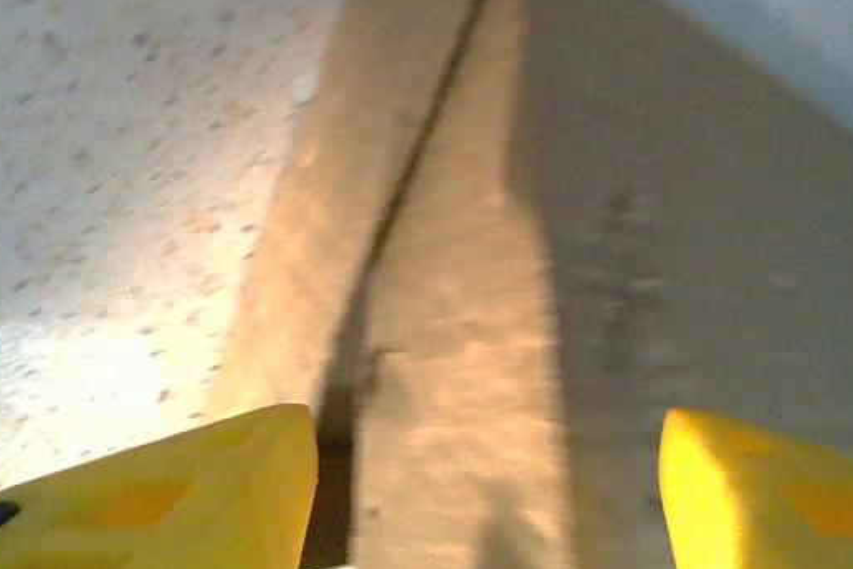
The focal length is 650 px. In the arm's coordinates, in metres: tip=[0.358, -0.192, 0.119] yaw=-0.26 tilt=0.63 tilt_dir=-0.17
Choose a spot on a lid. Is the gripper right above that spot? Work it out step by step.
Lid: pixel (495, 358)
Where the gripper would land: (256, 200)
Gap right in the picture ≈ 0.017 m
Gap up in the picture ≈ -0.007 m
Picture right, in the arm's axes = (cos(yaw), sin(yaw)) = (cos(-0.26), sin(-0.26)) = (0.966, -0.257)
Picture up, in the arm's axes = (-sin(yaw), cos(yaw)) = (0.257, 0.966)
Move = gap right × picture right + gap up × picture up = 0.017 × (0.966, -0.257) + (-0.007) × (0.257, 0.966) = (0.015, -0.011) m
Goal = tip + move = (0.358, -0.192) + (0.015, -0.011) = (0.373, -0.203) m
Distance to move = √(0.015² + (-0.011)²) = 0.019 m
Lined up (within 0.02 m)? 0.019 < 0.02, so yes
